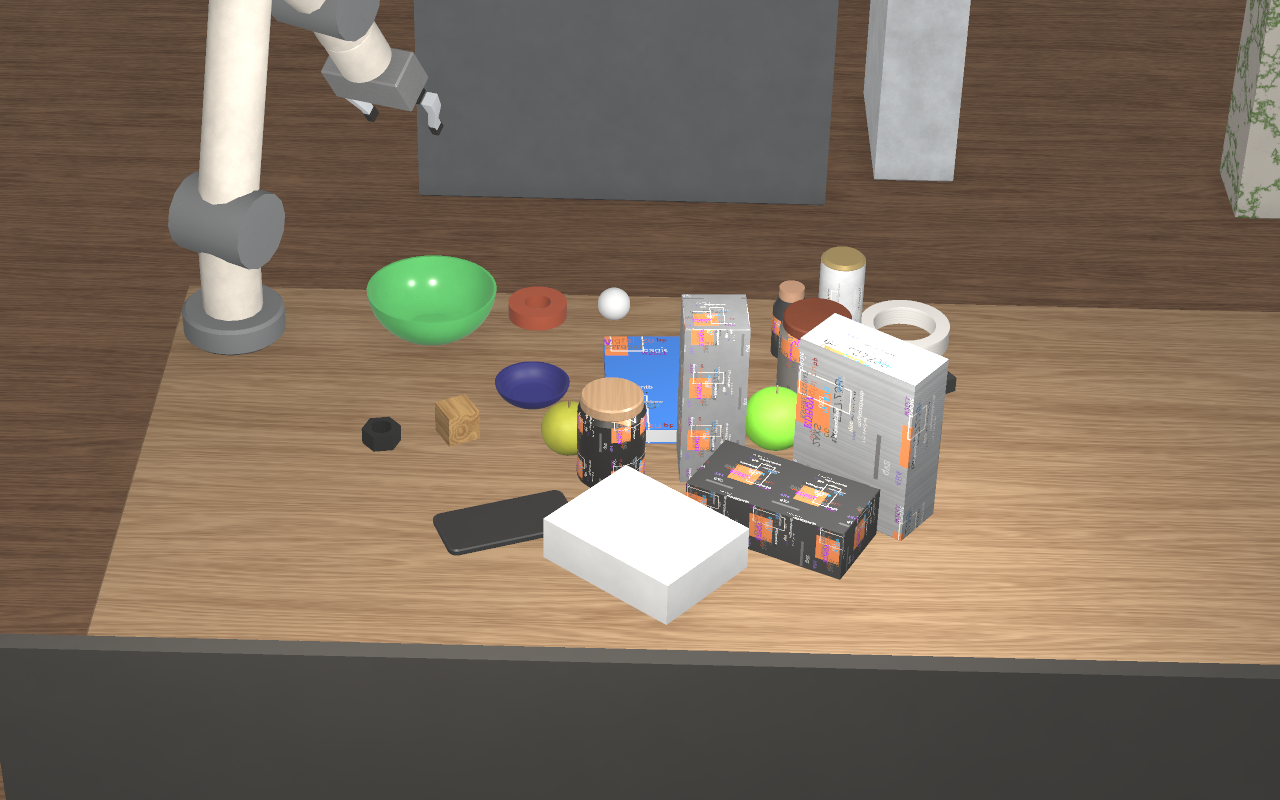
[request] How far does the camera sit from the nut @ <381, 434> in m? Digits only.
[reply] 3.04
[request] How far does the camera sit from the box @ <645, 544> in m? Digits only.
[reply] 2.82
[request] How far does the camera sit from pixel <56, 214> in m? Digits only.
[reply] 5.12
